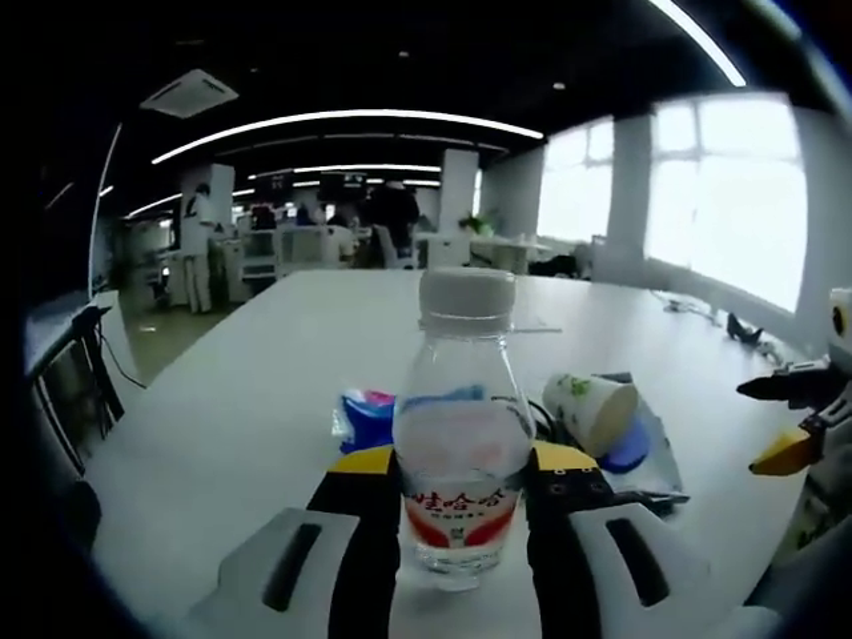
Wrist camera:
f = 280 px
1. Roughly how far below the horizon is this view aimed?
About 21°
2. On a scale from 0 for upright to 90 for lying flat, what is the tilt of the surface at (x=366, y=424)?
About 41°
